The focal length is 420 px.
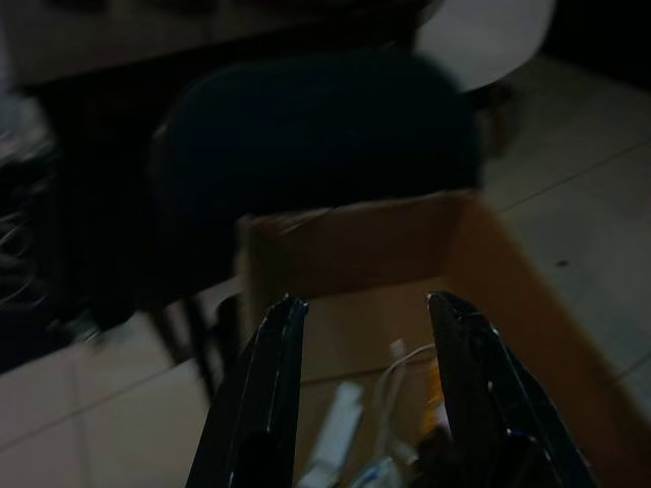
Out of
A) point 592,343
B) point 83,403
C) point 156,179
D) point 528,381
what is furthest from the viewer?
point 83,403

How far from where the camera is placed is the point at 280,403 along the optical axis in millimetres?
72

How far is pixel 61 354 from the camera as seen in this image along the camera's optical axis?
1.010m

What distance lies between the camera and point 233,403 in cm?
7.1

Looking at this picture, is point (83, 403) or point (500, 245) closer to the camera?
point (500, 245)

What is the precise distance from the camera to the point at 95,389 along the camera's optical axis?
3.087ft

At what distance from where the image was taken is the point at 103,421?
0.891 metres

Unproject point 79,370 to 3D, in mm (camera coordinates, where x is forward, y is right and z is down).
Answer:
(977, -596, 299)

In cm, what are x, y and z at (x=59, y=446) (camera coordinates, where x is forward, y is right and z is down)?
(85.9, -56.6, 42.2)

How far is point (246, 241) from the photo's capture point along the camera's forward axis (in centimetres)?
46.8

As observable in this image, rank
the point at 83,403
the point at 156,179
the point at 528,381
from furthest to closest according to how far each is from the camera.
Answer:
the point at 83,403 → the point at 156,179 → the point at 528,381

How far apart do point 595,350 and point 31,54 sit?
30.97 inches

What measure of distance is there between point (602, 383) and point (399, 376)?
0.223 meters

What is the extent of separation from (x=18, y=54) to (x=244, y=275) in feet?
1.613

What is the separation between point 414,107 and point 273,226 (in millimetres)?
224

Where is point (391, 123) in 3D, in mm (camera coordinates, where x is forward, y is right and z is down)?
(503, 73, -147)

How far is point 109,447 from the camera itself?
2.811 feet

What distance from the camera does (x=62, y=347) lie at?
1016 millimetres

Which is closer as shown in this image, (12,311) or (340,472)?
(340,472)

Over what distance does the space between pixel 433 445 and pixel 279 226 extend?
294mm

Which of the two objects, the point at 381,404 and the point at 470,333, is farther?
the point at 381,404

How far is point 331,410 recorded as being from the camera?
1.594 ft

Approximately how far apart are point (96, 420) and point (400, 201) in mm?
828
